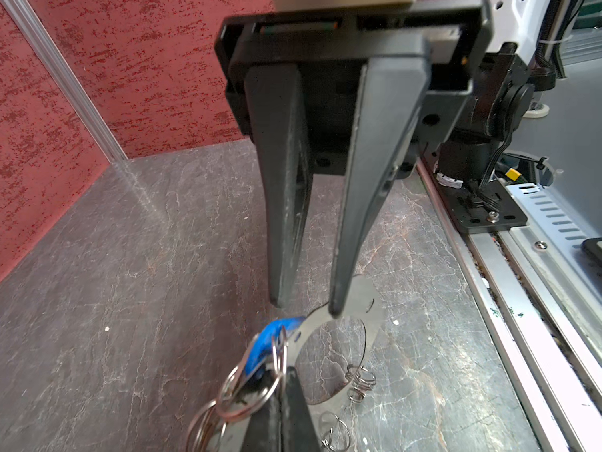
Find the depth of the point at (11, 274).
It's 0.437 meters away.

Work out how far the point at (173, 294) is from the camera's viewpoint.
It's about 0.346 meters away.

Camera-to-point at (432, 276) range?
It's roughly 0.305 meters from the lens.

Can you see whether the point at (430, 204) or the point at (443, 280) is farther from the camera?
The point at (430, 204) is further.

Can you tell how far the point at (83, 271) is from the camera?
I'd say 0.409 meters.

I'd like the distance from the camera to the point at (376, 35).
About 0.097 meters from the camera.

